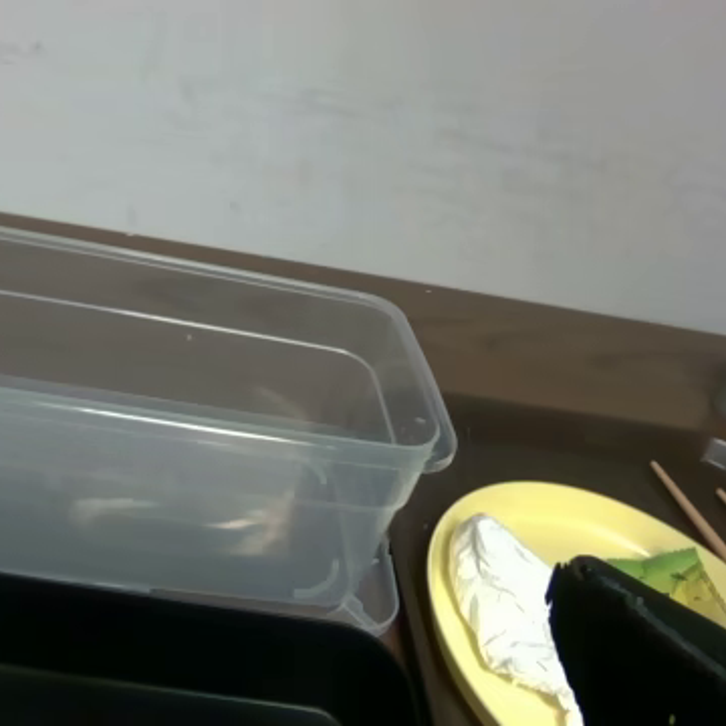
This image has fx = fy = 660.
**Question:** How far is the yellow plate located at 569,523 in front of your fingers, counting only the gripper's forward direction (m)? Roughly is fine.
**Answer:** 0.22m.

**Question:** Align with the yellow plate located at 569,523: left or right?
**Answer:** Right.

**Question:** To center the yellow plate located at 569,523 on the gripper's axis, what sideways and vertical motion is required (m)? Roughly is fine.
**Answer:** Right: 0.17m, then down: 0.17m.

